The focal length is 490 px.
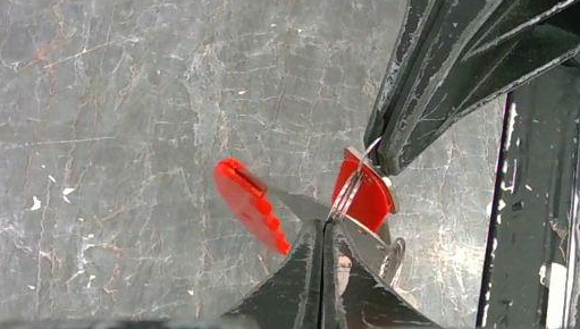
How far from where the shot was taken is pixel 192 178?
399mm

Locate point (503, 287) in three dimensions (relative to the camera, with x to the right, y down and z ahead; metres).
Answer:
(0.164, 0.095, 0.363)

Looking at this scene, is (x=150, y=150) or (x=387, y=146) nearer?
(x=387, y=146)

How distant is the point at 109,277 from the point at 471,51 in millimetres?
326

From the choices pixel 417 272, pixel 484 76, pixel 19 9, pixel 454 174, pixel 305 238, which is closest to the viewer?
pixel 305 238

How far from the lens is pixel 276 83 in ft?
1.40

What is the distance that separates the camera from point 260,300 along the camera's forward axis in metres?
0.09

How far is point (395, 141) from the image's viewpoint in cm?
13.8

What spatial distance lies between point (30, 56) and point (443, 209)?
0.37 metres

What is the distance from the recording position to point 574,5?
0.472ft

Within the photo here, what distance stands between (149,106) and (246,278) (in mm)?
167

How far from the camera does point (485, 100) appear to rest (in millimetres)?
151

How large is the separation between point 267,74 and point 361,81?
0.269 ft

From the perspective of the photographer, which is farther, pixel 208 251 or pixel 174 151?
pixel 174 151

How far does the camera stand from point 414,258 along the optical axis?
0.37 meters

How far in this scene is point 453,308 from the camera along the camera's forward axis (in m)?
0.36

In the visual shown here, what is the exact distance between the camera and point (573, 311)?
351mm

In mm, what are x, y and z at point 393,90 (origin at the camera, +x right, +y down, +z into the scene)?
(29, -21, 136)

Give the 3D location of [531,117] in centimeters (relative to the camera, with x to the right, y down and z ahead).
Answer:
(21.0, -4.1, 40.9)

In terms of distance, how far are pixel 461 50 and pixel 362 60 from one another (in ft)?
1.03

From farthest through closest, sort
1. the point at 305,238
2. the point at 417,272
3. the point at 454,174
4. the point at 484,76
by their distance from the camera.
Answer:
the point at 454,174, the point at 417,272, the point at 484,76, the point at 305,238

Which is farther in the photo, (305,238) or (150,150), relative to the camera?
(150,150)

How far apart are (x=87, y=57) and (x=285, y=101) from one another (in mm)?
176
